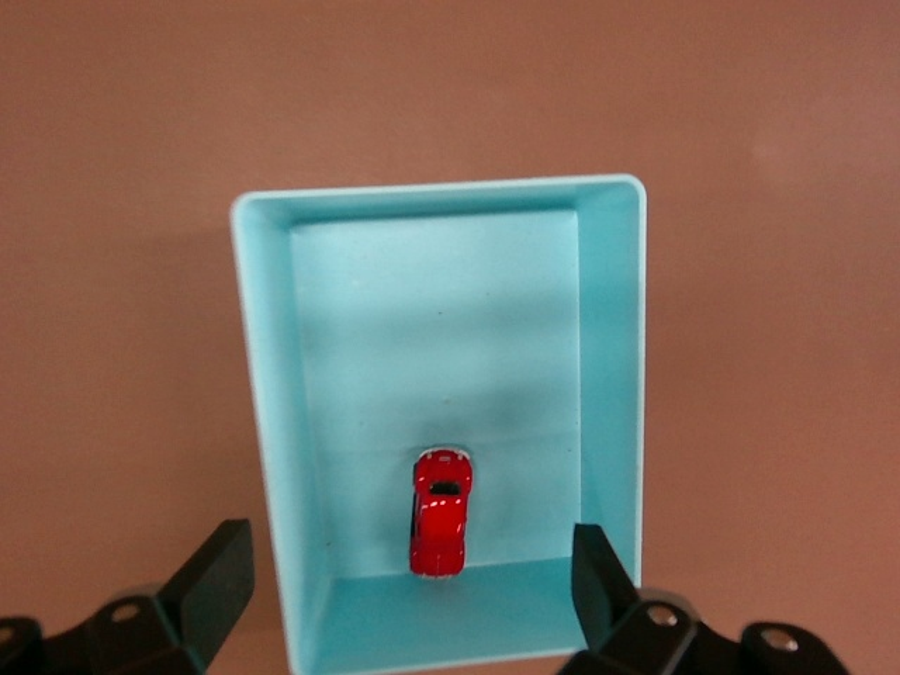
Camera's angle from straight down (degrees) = 11
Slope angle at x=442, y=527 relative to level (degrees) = 7
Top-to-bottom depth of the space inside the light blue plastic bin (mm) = 100
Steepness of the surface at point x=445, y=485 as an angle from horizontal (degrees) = 36
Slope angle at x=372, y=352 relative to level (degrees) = 0
